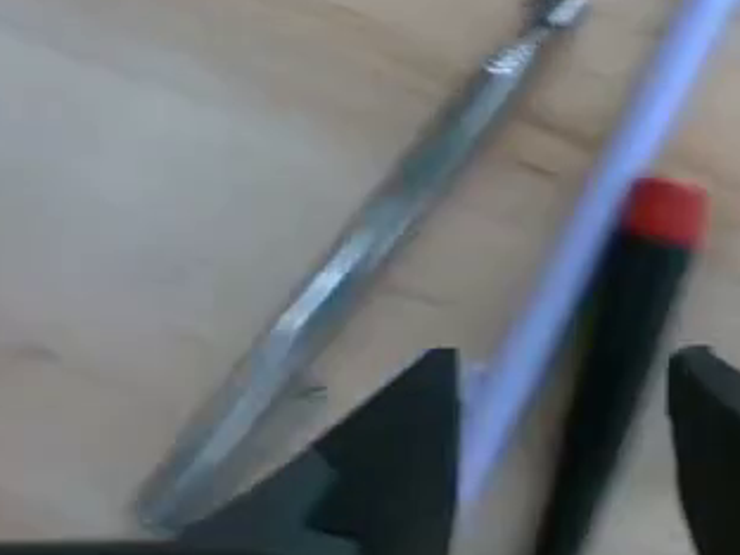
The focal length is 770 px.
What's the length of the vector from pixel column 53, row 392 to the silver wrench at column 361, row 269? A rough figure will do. 7 centimetres.
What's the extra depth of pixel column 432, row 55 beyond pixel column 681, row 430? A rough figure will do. 5 centimetres.
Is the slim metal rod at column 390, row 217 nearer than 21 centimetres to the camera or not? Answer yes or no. Yes.
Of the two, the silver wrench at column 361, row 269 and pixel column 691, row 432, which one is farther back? The silver wrench at column 361, row 269.
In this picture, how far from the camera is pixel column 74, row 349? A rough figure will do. 16 centimetres.
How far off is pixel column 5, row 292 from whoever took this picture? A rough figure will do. 17 centimetres.
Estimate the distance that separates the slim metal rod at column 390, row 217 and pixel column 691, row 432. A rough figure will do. 8 centimetres.
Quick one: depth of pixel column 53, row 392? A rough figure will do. 17 centimetres.
